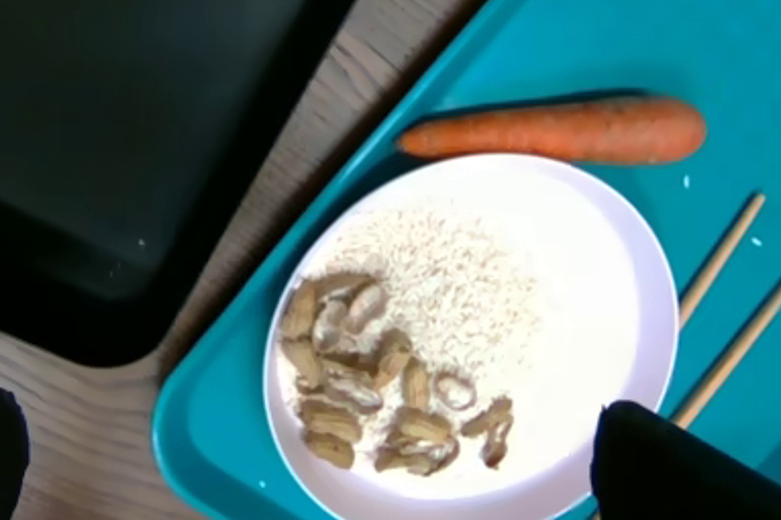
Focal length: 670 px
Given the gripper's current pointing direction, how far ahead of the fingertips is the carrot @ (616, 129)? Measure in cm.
~18 cm

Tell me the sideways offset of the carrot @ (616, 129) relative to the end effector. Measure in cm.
12 cm right

